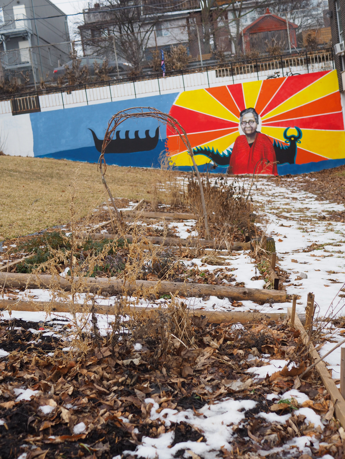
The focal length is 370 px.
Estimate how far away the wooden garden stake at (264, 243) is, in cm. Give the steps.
Endpoints: (264, 234), (264, 249)
True size ≈ 22.2 cm
Size in the image = 249 - 234 = 15 px
Depth = focal length × true size / size in the image = 370 × 22.2 / 15 = 547.6 cm
